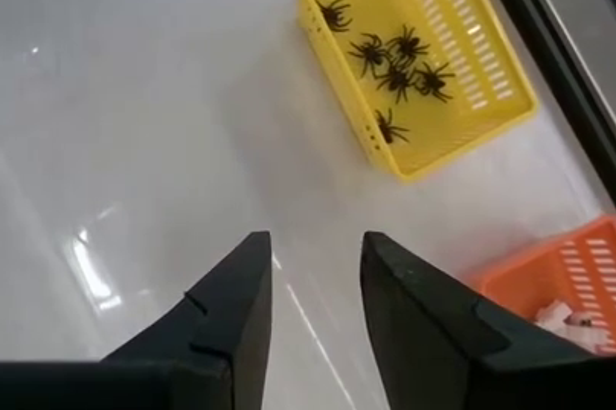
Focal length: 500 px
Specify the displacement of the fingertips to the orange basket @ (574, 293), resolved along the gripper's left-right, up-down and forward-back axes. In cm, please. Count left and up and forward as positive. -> -20.8, -15.2, +21.9
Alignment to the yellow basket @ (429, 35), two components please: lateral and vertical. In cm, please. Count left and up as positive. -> -9.9, +2.7
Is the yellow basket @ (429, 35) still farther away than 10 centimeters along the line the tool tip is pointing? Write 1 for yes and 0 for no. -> 1
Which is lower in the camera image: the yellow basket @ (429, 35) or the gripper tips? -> the gripper tips
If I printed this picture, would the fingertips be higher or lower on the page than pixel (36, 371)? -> higher
